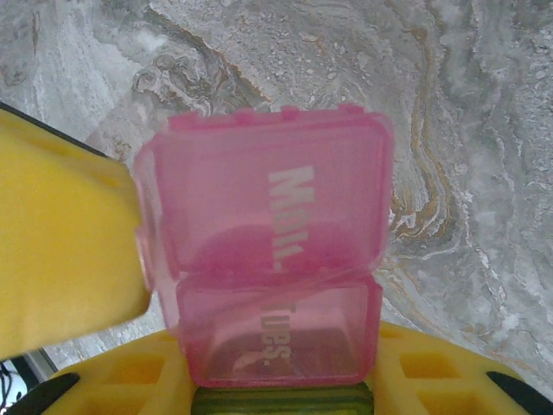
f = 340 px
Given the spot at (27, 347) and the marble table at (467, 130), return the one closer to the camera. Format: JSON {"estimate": "spot at (27, 347)"}
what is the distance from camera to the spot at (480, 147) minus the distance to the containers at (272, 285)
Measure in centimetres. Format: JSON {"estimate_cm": 11.4}
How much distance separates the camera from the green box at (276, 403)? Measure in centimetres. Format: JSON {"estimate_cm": 6.8}
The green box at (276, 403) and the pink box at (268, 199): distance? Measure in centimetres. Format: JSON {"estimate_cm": 4.2}
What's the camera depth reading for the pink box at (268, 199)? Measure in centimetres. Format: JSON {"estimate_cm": 6.0}
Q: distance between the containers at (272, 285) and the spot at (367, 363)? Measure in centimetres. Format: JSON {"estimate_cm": 2.7}
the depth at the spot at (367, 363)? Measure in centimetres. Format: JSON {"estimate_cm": 7.0}
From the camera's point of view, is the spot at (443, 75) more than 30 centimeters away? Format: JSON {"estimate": false}
